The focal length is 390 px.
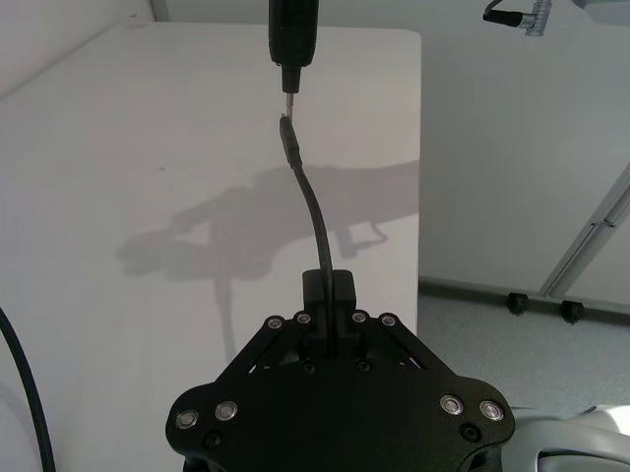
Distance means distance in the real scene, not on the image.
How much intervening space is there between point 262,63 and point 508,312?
109.2cm

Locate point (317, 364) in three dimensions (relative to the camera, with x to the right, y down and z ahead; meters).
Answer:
(0.001, 0.037, 0.114)

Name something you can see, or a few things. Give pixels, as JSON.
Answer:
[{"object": "plug", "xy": [287, 138]}]

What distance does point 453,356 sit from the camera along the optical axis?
1143 mm

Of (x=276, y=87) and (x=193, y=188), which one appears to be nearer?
(x=193, y=188)

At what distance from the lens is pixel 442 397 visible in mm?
103

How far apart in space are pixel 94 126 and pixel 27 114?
0.096 meters

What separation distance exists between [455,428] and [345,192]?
0.844ft

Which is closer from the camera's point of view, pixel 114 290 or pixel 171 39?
pixel 114 290

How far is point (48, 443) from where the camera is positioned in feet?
0.668

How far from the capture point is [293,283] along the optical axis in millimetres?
272

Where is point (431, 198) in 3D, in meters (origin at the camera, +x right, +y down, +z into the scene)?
(0.291, -0.106, 0.972)

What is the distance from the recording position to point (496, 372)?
1106 millimetres

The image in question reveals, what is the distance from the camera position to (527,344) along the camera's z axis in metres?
1.156

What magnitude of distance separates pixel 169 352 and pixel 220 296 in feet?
0.157

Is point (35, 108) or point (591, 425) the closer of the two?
point (35, 108)

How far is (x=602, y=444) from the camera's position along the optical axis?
609 millimetres

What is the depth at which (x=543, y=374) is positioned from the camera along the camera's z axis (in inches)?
43.18
